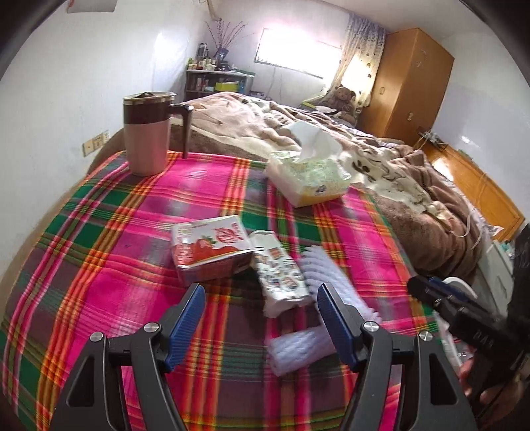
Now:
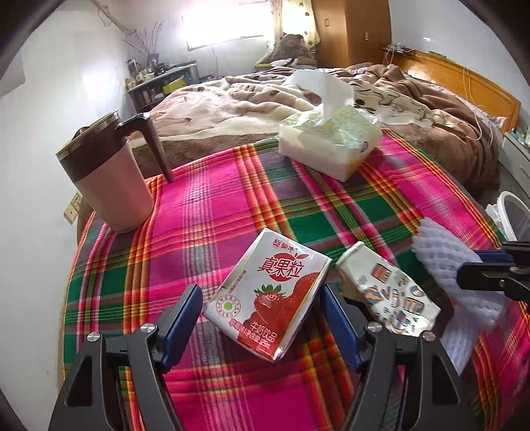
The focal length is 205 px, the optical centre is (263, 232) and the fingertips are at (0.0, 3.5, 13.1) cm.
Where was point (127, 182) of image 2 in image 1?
[157, 144]
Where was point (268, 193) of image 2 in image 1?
[240, 193]
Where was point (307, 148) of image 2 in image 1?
[280, 175]
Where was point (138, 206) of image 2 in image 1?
[155, 163]
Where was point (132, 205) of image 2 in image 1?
[153, 160]
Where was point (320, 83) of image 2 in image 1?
[309, 134]
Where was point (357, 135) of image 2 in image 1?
[319, 179]
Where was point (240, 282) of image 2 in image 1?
[199, 227]
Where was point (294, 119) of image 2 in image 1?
[283, 153]
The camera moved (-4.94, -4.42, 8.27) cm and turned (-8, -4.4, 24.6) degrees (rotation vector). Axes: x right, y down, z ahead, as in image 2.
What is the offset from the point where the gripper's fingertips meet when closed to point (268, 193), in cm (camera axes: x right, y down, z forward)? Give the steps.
Match in image 1: (240, 193)
Lens distortion: small
Corrected for the turn = (240, 193) rotated by (8, 4.4, -24.6) degrees = (234, 174)
Disparity in x = 234 − 268 = -34 px
Pixels from centre = 234 − 263 = -29 px
Depth = (focal length × move right − pixels from centre × move ahead) / disparity = (205 × (-4.94) − (-29) × 8.27) / (-34) = (-1012.7 − (-239.83)) / (-34) = -772.87 / (-34) = 22.7 cm
Right of the camera = (x − centre x) × depth / focal length = (268 − 263) × 22.7 / 205 = 0.6 cm
Down from the camera = (y − centre y) × depth / focal length = (193 − 232) × 22.7 / 205 = -4.3 cm
From the fingertips = (right, down, depth) − fingertips = (0.6, -4.3, 22.7) − (0.0, 3.5, 13.1) = (0.6, -7.8, 9.6) cm
Between the fingers? no
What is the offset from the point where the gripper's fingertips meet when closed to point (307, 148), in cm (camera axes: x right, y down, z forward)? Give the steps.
Match in image 1: (280, 175)
Lens distortion: too large to triangulate
Depth ≈ 21.7 cm
Right of the camera ≈ 5.1 cm
Down from the camera ≈ -9.7 cm
From the fingertips = (right, down, depth) − fingertips = (5.1, -9.7, 21.7) − (0.0, 3.5, 13.1) = (5.1, -13.2, 8.6) cm
Between the fingers? no
